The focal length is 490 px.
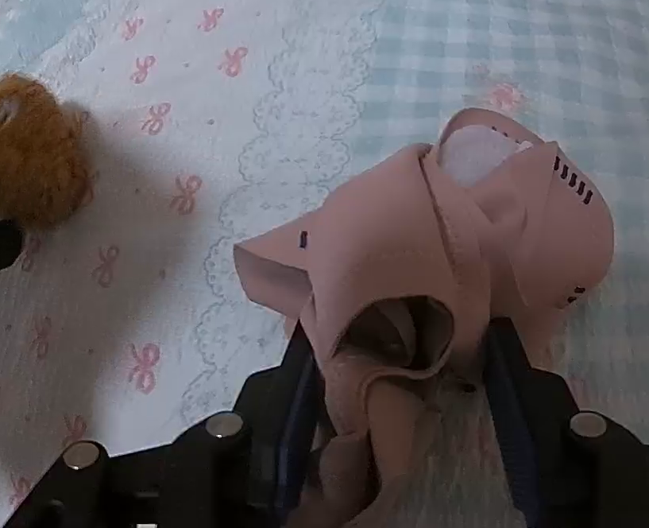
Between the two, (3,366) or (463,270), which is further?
(3,366)

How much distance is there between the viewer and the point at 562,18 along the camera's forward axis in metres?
0.172

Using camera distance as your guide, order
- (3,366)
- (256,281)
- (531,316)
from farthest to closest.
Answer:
(3,366), (256,281), (531,316)

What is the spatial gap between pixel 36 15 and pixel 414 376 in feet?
0.996

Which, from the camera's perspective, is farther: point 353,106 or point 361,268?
point 353,106

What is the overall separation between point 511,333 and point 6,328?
0.564ft

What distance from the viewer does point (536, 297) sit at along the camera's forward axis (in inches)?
4.21

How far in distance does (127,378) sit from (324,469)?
8.0 cm

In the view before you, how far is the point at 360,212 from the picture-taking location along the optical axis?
10.1 cm

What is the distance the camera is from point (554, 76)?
16.1cm

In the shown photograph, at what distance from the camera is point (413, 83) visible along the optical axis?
169 millimetres

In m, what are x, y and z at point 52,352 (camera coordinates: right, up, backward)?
(-0.096, -0.033, -0.150)

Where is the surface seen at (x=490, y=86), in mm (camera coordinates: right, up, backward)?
(60, 65, -163)

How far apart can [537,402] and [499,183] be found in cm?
5.3

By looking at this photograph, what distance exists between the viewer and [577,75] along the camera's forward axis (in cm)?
15.9

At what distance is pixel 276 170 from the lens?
163 mm

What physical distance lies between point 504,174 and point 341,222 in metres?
0.041

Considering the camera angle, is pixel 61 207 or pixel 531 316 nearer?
pixel 531 316

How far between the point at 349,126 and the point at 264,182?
0.036 metres

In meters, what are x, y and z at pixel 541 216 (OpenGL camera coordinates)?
(0.052, 0.011, -0.108)

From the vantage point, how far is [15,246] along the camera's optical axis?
0.444ft

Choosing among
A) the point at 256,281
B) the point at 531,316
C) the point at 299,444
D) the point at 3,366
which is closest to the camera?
the point at 299,444

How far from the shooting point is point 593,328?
124 millimetres
